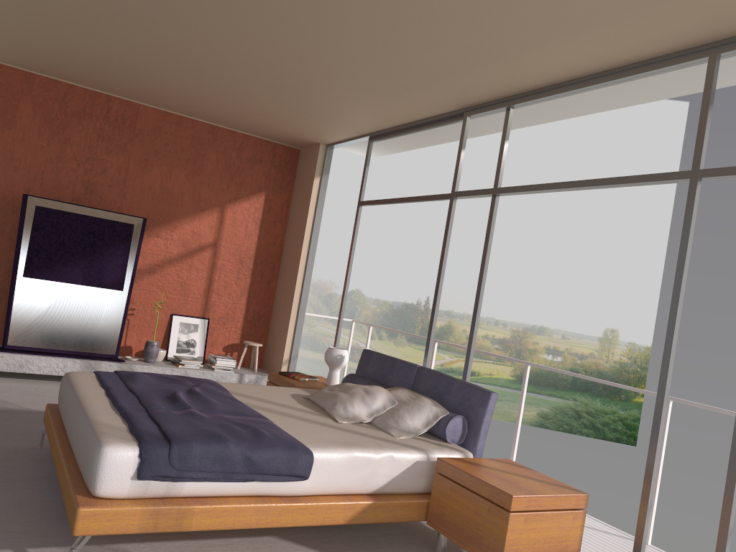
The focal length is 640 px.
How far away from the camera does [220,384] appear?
4745 mm

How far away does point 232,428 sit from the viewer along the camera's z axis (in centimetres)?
336

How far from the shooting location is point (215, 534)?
3.47 metres

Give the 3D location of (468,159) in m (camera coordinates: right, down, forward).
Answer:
(3.84, -4.48, 24.42)

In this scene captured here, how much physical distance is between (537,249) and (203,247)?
18.2 meters

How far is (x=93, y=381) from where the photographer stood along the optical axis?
4.17 meters

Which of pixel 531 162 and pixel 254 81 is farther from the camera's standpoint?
pixel 531 162

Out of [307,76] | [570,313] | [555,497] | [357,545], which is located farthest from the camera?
[570,313]

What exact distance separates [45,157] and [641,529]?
6.52 metres

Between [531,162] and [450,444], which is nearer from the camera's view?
[450,444]

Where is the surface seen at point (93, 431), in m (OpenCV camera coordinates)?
(-1.32, 0.75, 3.08)

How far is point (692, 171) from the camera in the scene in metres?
3.60

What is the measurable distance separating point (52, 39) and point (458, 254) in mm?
19759

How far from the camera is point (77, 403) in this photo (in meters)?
3.59

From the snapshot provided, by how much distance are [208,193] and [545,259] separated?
1821 cm

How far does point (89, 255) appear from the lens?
669 centimetres

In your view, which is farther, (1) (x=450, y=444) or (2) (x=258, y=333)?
(2) (x=258, y=333)

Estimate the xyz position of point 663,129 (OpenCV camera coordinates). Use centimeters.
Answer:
(1083, -540, 2340)

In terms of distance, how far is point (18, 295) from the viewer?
20.9 feet

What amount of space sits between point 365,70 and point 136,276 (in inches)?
153

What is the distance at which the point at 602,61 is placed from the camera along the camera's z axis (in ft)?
13.5

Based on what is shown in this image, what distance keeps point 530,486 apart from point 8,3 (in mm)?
5036

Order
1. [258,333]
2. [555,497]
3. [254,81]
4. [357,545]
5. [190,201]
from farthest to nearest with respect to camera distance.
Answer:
1. [258,333]
2. [190,201]
3. [254,81]
4. [357,545]
5. [555,497]
